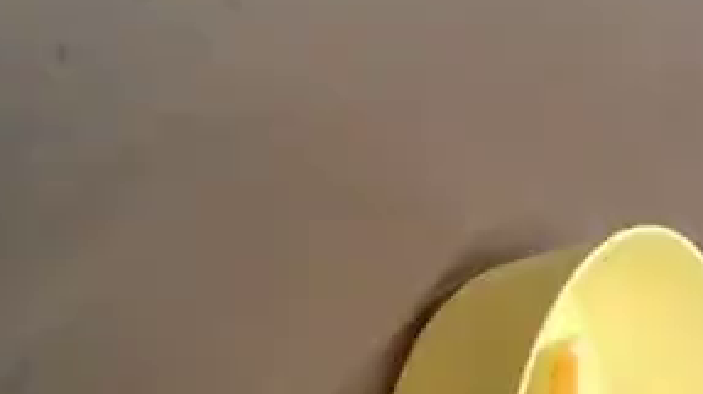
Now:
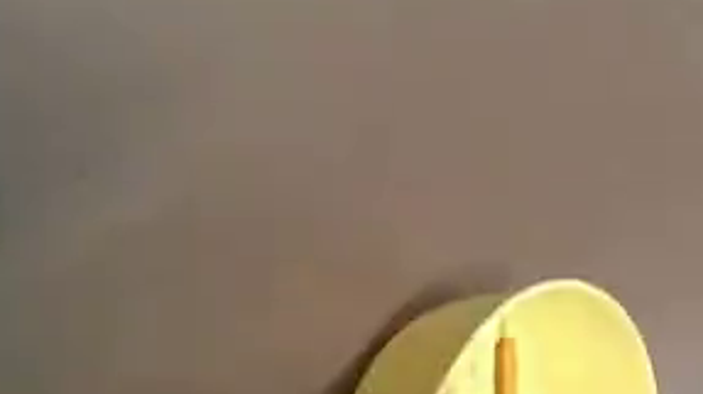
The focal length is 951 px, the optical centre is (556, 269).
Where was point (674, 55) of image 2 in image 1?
out of view
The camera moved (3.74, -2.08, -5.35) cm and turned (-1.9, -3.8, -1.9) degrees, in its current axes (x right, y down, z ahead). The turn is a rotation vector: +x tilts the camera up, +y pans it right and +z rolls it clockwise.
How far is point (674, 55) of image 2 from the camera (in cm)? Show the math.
Same point in image 1: out of view, so can't triangulate
Depth by eye ≈ 41.0 cm
